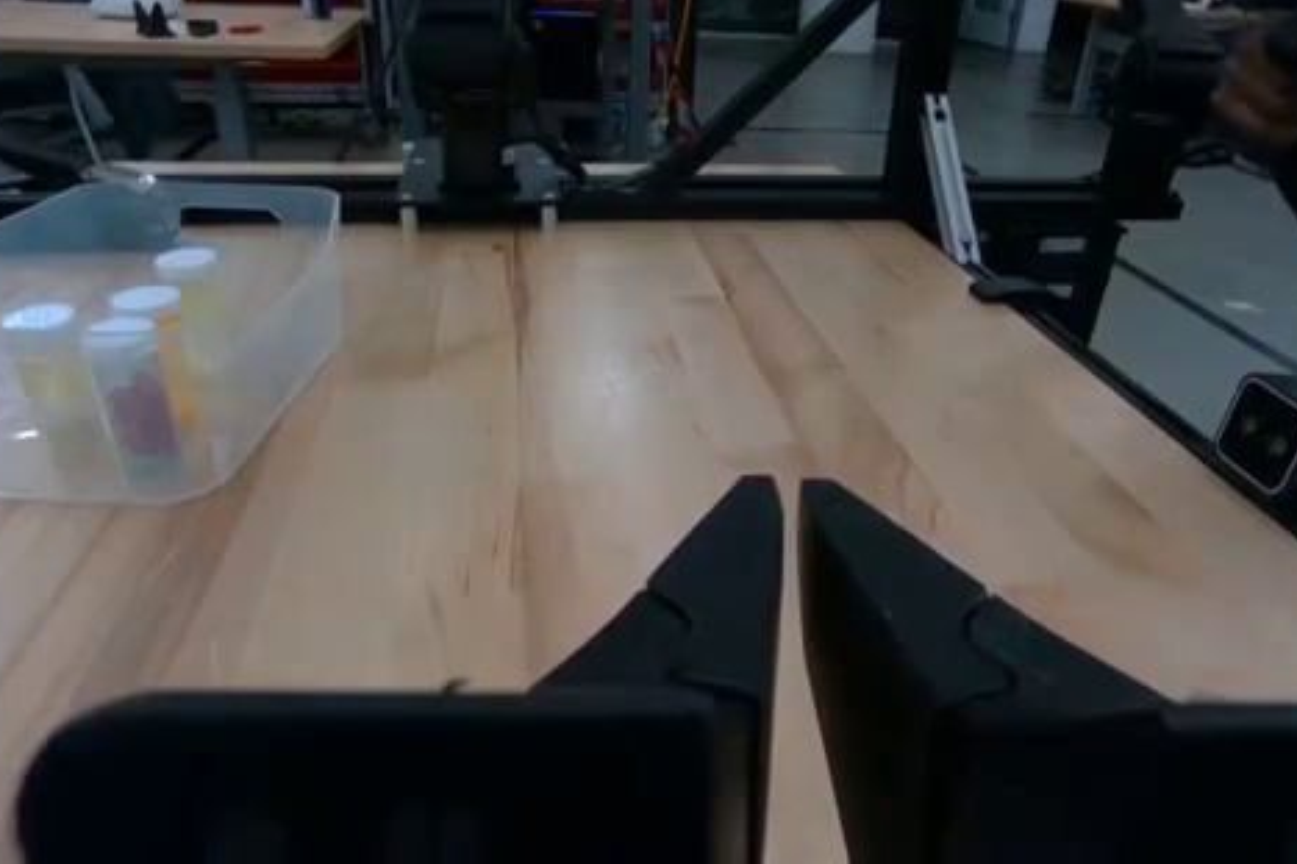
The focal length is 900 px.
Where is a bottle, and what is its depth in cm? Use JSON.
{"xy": [131, 379], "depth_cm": 35.6}
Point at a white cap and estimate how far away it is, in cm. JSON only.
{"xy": [187, 265], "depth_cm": 43.1}
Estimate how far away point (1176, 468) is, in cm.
44.6
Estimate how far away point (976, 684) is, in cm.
6.0
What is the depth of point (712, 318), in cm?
57.5
